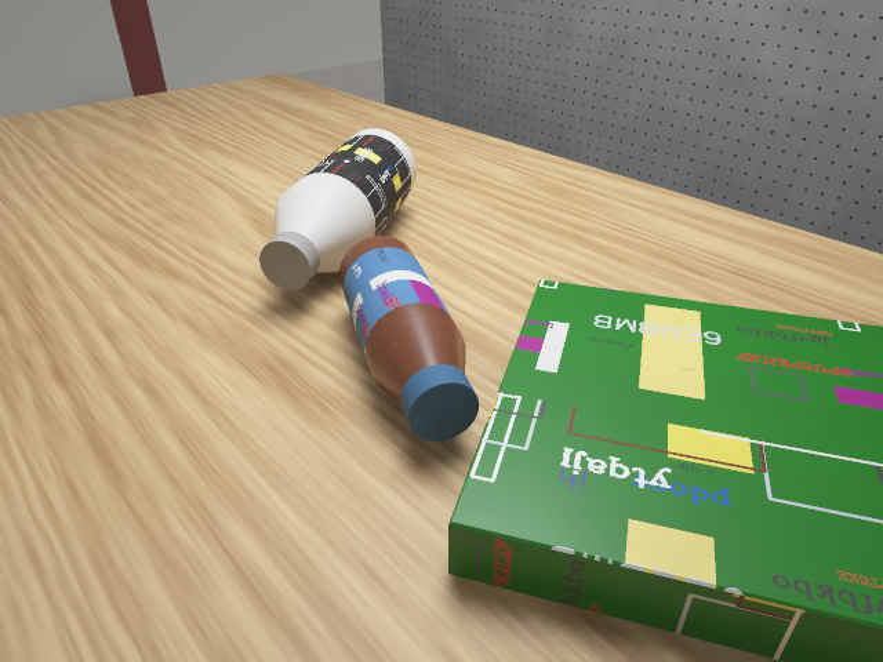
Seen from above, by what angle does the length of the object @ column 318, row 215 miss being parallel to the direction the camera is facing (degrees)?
13
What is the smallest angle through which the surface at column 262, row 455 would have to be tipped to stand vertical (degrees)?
90
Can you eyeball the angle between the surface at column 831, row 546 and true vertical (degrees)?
90
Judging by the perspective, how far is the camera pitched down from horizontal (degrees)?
33
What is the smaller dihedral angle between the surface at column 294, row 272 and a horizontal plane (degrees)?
90
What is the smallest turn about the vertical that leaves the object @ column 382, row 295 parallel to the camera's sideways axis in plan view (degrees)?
73
